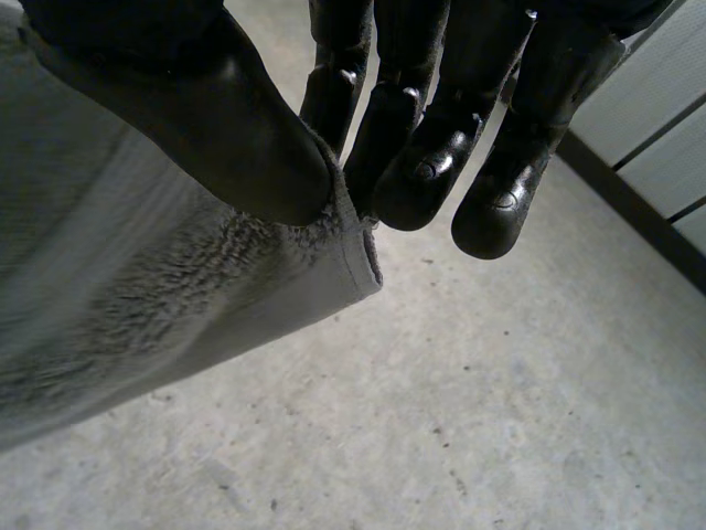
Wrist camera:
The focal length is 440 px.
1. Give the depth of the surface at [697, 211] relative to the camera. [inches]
Depth: 48.7in.
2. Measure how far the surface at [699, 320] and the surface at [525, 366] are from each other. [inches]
It comes to 26.5in.
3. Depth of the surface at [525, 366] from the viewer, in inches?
About 30.7in.
